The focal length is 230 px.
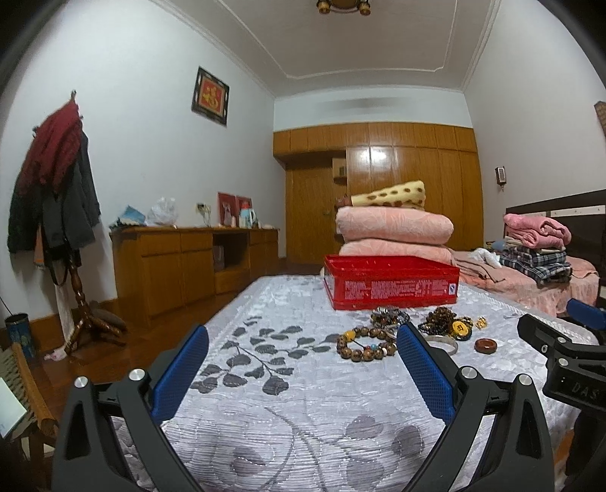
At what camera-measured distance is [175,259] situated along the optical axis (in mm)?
1545

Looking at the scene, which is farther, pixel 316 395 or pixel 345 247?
pixel 345 247

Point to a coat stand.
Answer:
(77,285)

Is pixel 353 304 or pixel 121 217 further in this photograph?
pixel 121 217

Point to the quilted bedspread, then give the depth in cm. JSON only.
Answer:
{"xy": [265, 416], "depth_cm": 13.0}

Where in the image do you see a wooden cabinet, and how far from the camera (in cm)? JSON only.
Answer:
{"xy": [189, 261], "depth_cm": 168.2}

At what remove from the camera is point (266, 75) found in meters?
2.987

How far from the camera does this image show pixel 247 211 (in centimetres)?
258.1

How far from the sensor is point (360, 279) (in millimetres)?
360

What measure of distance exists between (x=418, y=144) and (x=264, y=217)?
2790 millimetres

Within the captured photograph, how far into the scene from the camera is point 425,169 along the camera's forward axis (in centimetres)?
307.9

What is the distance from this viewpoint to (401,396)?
0.144 m

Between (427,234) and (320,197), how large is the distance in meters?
3.213

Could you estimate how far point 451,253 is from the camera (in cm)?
114.2

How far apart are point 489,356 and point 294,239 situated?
4.268 metres

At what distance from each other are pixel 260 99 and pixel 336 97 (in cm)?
134.5

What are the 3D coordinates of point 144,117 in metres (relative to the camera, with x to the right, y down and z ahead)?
(-1.421, -1.264, 1.432)

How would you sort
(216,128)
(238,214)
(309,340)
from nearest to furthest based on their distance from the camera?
1. (309,340)
2. (216,128)
3. (238,214)

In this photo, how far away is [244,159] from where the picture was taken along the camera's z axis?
10.056 ft

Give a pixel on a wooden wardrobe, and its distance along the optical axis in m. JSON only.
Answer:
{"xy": [441, 176], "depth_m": 3.011}

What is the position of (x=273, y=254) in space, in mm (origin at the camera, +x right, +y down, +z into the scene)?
(-393, -52, 3054)
